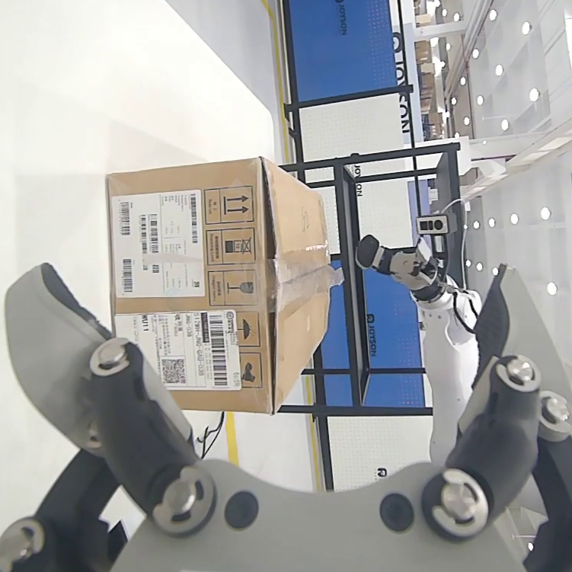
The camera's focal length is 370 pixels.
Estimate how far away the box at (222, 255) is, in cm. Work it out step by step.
Actual size ~ 23.0 cm
Opposite edges: (215, 163), (234, 410)
Apparent size = sqrt((234 - 215)**2 + (410 - 163)**2) = 248 px
Depth = focal length * actual size / apparent size = 370 * 23.0 / 248 = 34.3 cm
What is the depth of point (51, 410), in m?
0.075
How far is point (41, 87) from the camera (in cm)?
29.0
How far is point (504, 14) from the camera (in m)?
4.630
